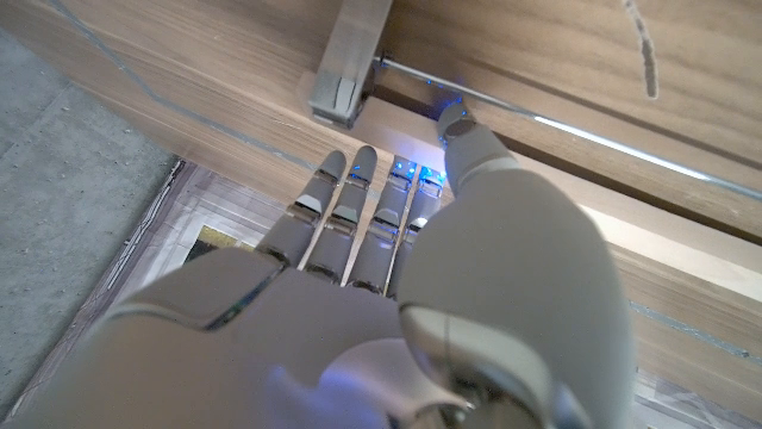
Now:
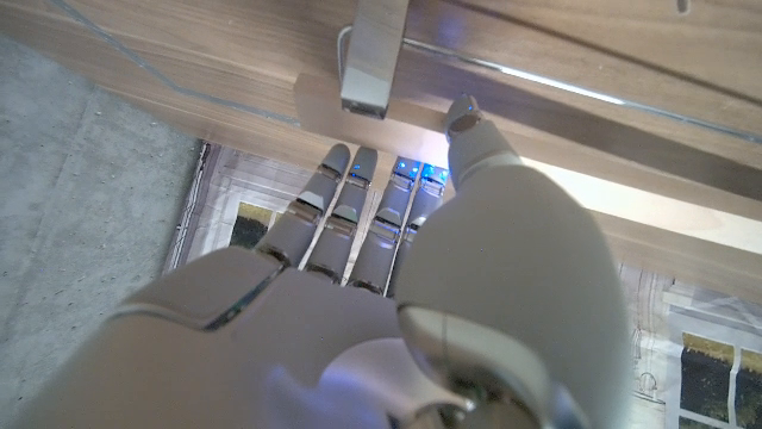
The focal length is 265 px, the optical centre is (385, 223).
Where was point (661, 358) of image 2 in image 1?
out of view
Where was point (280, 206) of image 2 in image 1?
[247, 234]
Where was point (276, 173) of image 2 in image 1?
[250, 201]
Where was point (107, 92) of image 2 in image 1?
[83, 91]
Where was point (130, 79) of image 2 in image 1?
[108, 81]
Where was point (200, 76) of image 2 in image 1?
[182, 90]
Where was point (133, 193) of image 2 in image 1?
[83, 198]
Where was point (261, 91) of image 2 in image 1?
[242, 115]
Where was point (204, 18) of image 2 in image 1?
[191, 31]
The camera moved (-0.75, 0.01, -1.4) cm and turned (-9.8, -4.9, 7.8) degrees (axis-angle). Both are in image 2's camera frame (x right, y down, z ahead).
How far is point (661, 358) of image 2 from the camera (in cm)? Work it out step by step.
In image 1: out of view, so can't triangulate
Depth by eye ≈ 47.0 cm
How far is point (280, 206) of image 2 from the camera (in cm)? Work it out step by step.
In image 1: (247, 234)
Lens distortion: small
With the camera's turn undone = (247, 234) rotated by (9.8, 4.9, -7.8) degrees = (274, 206)
Parallax in x = 274 - 280 = -6 px, too small to triangulate
Depth by eye ≈ 56.5 cm
